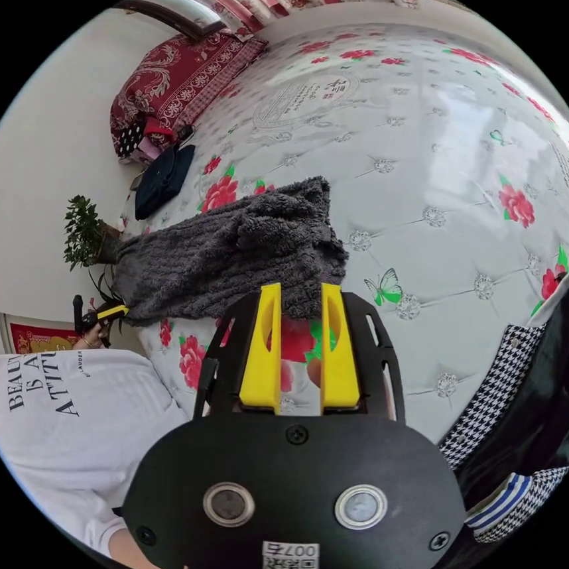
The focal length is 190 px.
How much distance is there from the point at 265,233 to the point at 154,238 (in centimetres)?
53.7

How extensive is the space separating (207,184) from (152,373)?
64.3 cm

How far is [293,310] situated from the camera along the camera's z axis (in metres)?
0.25

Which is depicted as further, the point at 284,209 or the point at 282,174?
the point at 282,174

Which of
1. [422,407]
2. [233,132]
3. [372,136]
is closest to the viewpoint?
[422,407]

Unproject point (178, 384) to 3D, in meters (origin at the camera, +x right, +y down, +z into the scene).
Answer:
(-0.303, 0.278, 0.435)

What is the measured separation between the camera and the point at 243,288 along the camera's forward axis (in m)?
0.32

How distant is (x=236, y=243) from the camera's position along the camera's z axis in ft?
1.01

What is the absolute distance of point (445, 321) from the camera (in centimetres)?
18.8

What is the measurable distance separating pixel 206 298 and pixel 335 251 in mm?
260

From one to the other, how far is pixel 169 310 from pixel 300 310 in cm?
35.4

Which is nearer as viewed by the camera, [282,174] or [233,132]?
[282,174]

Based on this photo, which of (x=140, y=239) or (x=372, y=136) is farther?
(x=140, y=239)

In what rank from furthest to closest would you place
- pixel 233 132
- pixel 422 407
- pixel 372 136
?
pixel 233 132, pixel 372 136, pixel 422 407

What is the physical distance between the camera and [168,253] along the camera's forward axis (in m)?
0.50

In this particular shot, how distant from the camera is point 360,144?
0.957ft

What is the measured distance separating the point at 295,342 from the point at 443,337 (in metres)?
0.22

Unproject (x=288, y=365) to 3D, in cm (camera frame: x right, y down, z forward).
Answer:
(0.5, 13.1, 28.5)

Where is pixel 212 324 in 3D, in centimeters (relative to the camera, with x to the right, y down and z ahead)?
(-16.1, 8.8, 39.4)

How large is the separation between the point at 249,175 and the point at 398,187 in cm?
34.8

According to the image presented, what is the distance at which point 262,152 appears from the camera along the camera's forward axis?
0.43m

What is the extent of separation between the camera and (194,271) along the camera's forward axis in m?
0.34

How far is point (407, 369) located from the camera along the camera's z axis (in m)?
0.20
